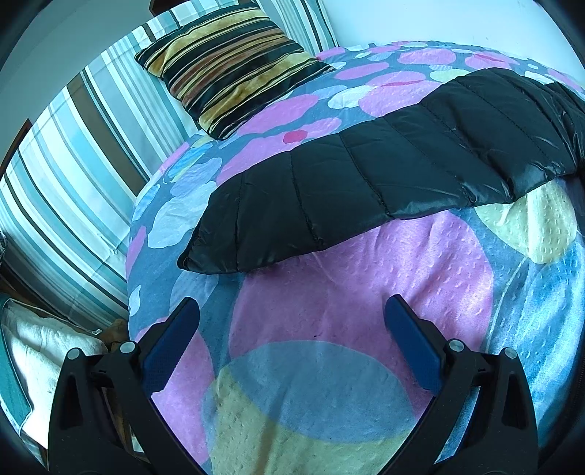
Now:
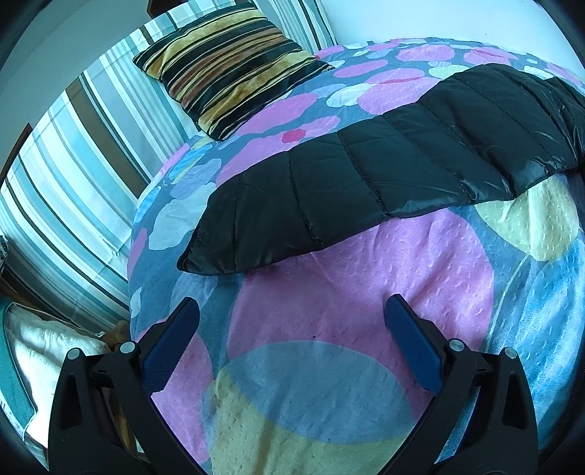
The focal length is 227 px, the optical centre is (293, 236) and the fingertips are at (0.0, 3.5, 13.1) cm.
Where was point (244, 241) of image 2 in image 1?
[247, 240]
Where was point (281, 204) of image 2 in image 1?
[284, 205]
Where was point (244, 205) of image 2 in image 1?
[246, 204]
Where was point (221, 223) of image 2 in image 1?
[223, 222]
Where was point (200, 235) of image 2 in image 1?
[202, 234]
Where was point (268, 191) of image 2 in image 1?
[270, 191]
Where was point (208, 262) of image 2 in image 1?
[209, 261]
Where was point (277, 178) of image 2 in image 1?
[279, 179]
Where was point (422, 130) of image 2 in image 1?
[423, 133]
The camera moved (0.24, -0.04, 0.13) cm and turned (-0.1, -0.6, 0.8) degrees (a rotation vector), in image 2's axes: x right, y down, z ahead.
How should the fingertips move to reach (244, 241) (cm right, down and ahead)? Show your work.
In image 1: (247, 240)
Lens distortion: small
With the camera's turn undone = (247, 240) rotated by (0.1, 0.6, -0.8) degrees = (250, 240)
Disparity in x = 250 - 244 = 6 px, too small to triangulate
Depth by eye ~ 15.0 cm
Right of the camera = (x - centre x) * depth / focal length = (244 - 293) * 15.0 / 227 = -3.2 cm
Down from the camera = (y - centre y) * depth / focal length = (241 - 236) * 15.0 / 227 = 0.3 cm
From the fingertips = (right, down, depth) - fingertips = (-3.2, 0.3, 15.0) - (0.0, 3.5, 13.1) = (-3.2, -3.2, 1.9) cm
Would the fingertips close on that exact spot? no
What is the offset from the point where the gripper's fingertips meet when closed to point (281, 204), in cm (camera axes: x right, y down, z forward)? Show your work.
In image 1: (284, 205)
Lens distortion: small
With the camera's turn undone = (284, 205) rotated by (0.1, 0.6, -0.8) degrees = (286, 205)
Disparity in x = 286 - 281 = 5 px, too small to triangulate
Depth by eye ~ 15.4 cm
Right of the camera = (x - centre x) * depth / focal length = (281 - 293) * 15.4 / 227 = -0.8 cm
Down from the camera = (y - centre y) * depth / focal length = (204 - 236) * 15.4 / 227 = -2.2 cm
From the fingertips = (right, down, depth) - fingertips = (-0.8, -2.2, 15.4) - (0.0, 3.5, 13.1) = (-0.8, -5.7, 2.3) cm
Would the fingertips close on that exact spot? no
